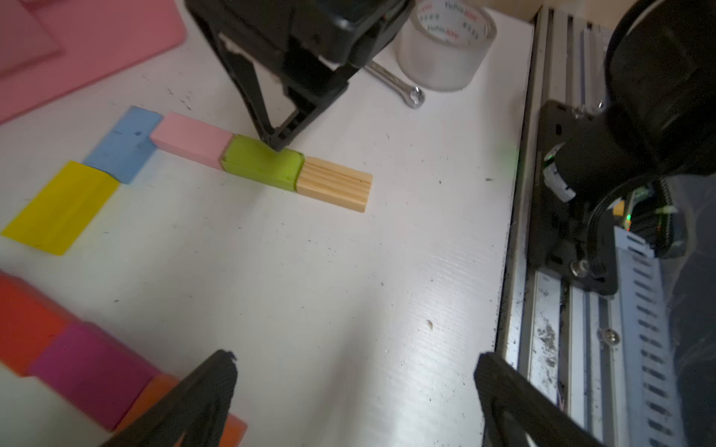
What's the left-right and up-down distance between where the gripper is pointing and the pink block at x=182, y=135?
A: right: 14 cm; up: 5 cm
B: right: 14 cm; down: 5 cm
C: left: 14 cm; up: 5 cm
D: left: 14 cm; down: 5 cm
C
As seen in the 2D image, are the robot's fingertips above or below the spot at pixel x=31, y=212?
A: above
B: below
B
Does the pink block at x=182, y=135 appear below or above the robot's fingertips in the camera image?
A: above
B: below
A
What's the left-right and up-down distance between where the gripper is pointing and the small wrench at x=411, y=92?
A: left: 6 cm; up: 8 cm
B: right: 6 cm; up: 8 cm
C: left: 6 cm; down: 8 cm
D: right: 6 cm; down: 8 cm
B
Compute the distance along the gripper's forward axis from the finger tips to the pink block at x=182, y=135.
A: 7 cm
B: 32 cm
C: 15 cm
C
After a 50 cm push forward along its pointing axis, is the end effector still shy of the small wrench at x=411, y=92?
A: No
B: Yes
A
